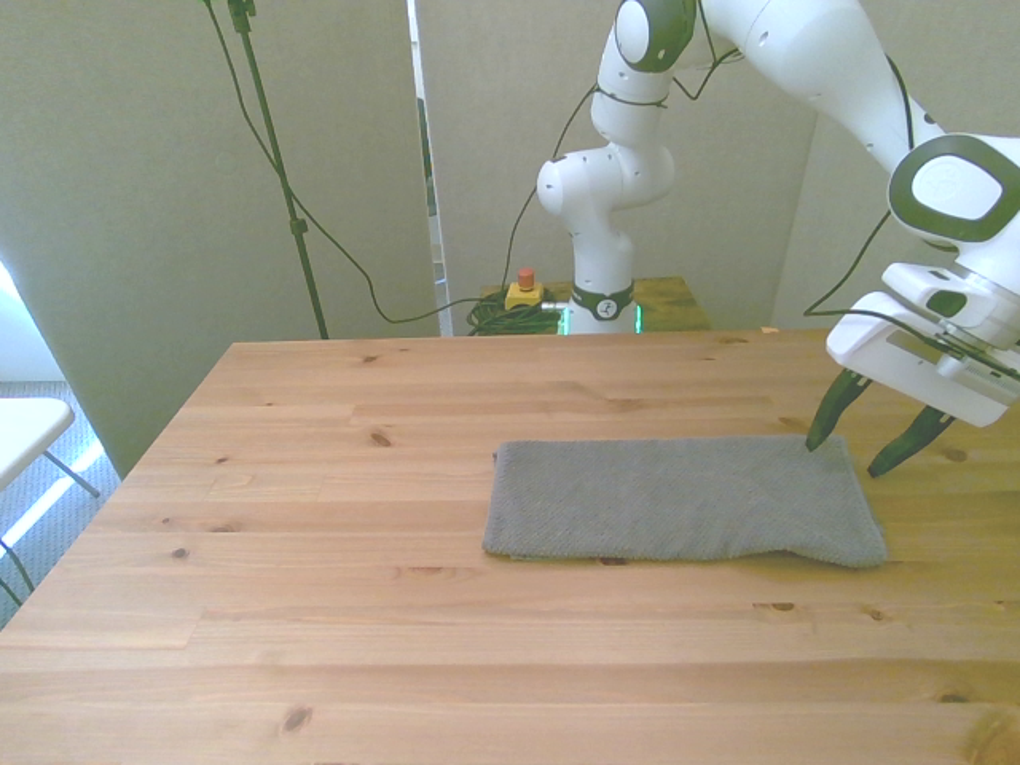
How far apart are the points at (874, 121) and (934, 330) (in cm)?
27.0
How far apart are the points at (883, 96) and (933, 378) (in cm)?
31.5
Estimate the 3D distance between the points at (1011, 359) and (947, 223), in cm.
15.2
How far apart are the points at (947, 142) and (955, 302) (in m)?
0.144
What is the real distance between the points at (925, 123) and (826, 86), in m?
0.113
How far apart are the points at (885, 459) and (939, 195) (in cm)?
27.7
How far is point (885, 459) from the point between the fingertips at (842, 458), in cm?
4.5
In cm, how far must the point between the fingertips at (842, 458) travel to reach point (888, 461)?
4.6
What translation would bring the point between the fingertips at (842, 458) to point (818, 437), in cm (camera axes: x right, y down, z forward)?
-3.8, -2.5, -2.5
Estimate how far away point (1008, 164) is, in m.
0.524
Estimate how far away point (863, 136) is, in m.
0.697
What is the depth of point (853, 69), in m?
0.646
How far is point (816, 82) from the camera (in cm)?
65.4
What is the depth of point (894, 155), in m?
0.680
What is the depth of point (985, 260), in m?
0.546
